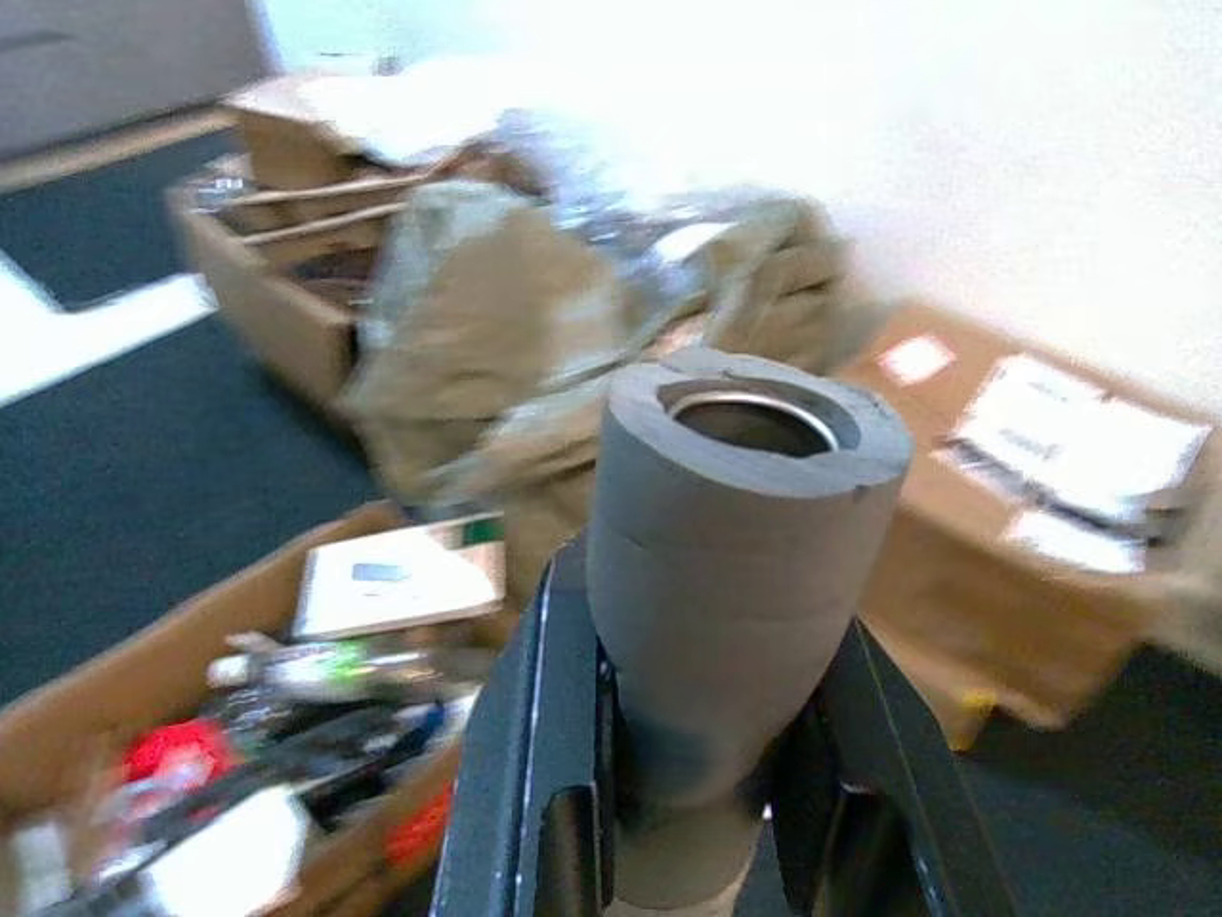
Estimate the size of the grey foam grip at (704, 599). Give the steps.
Actual size ≈ 4.7 cm
Edges: (639, 809), (777, 366)
Size in the image = √((777 − 639)² + (809 − 366)²) = 464 px
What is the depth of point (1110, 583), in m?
0.633
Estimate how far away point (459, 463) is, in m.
0.690
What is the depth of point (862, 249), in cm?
90.7
